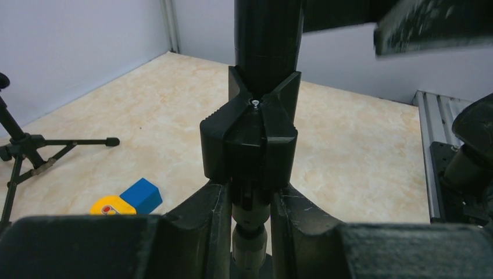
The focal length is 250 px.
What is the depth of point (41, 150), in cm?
43.0
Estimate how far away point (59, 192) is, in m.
0.364
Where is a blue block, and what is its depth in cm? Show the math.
Pixel: (140, 196)
Edges: (132, 185), (154, 208)
Apparent size = √((154 − 132)² + (208 − 185)²) = 32 px
Physical size ≈ 4.3 cm
Depth = focal length × physical size ÷ apparent size = 250 × 4.3 ÷ 32 = 33.6 cm
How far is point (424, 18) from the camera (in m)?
0.111
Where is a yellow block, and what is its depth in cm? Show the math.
Pixel: (110, 206)
Edges: (93, 205), (130, 205)
Apparent size = 130 − 93 = 37 px
Physical size ≈ 4.7 cm
Depth = focal length × physical size ÷ apparent size = 250 × 4.7 ÷ 37 = 31.8 cm
